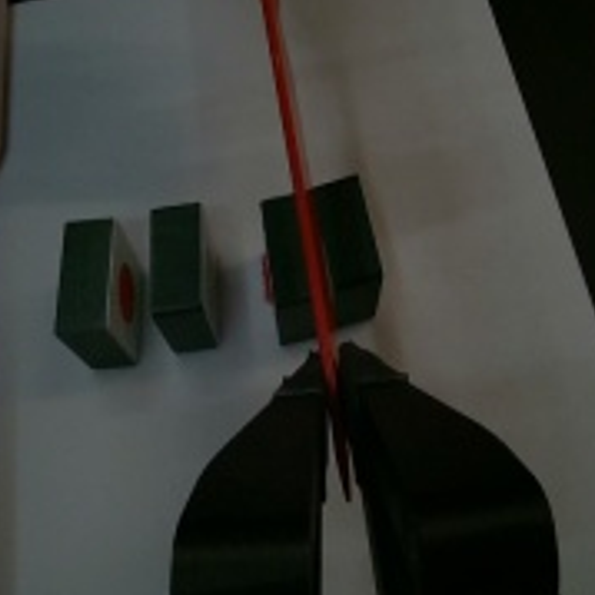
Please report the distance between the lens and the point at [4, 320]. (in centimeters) 24.8 centimeters.
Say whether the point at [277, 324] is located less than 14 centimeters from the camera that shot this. No.
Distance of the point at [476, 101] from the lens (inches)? 10.4 inches.
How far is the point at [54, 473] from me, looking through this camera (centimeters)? 22.5 centimeters.
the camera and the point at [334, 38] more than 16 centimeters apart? Yes.
